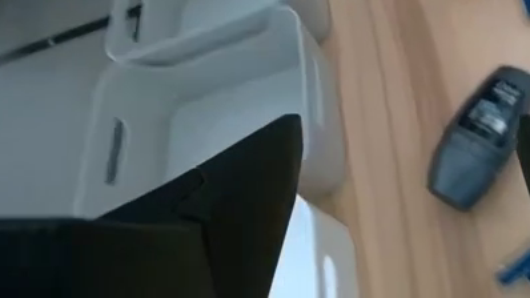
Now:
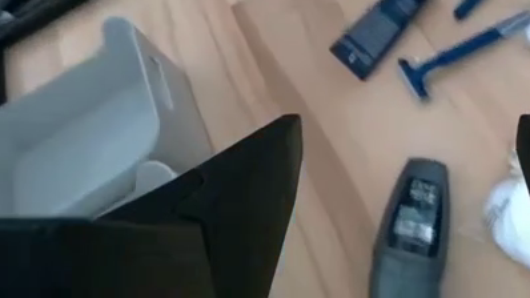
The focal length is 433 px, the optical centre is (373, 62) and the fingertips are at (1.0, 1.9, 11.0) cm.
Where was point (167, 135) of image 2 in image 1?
out of view
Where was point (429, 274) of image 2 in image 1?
[492, 159]
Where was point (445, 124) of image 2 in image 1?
out of view
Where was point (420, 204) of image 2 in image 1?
[499, 101]
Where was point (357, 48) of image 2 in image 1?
out of view
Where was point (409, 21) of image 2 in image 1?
out of view
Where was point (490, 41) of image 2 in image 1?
out of view
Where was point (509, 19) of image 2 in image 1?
out of view
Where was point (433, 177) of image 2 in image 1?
[520, 84]
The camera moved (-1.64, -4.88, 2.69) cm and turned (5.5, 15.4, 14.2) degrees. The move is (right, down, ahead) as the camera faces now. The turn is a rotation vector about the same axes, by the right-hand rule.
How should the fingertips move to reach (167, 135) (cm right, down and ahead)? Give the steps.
Same point in image 1: out of view, so can't triangulate
Depth ≈ 29.6 cm
Right of the camera ≈ -14.3 cm
Down from the camera ≈ 5.0 cm
Offset = (right, down, depth) - fingertips = (-14.3, 5.0, 29.6) - (1.0, 1.9, 11.0) = (-15.3, 3.1, 18.6) cm
Between the fingers? no
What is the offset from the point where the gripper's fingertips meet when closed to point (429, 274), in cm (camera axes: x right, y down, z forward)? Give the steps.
Same point in image 1: (492, 159)
Lens distortion: small
Corrected for the turn = (492, 159) rotated by (-5.5, -15.4, -14.2) degrees = (400, 181)
Parallax in y = 181 - 274 = -93 px
Pixels from centre = 181 - 62 = 119 px
Depth = (focal length × move down - pixels from centre × move ahead) / parallax = (433 × (-4.88) - 119 × 2.69) / (-93) = (-2113.04 - 320.11) / (-93) = -2433.15 / (-93) = 26.2 cm
Right of the camera = (x - centre x) × depth / focal length = (429 - 373) × 26.2 / 433 = 3.4 cm
Down from the camera = (y - centre y) × depth / focal length = (274 - 62) × 26.2 / 433 = 12.8 cm
Offset = (right, down, depth) - fingertips = (3.4, 12.8, 26.2) - (1.0, 1.9, 11.0) = (2.4, 10.9, 15.2) cm
Between the fingers? no
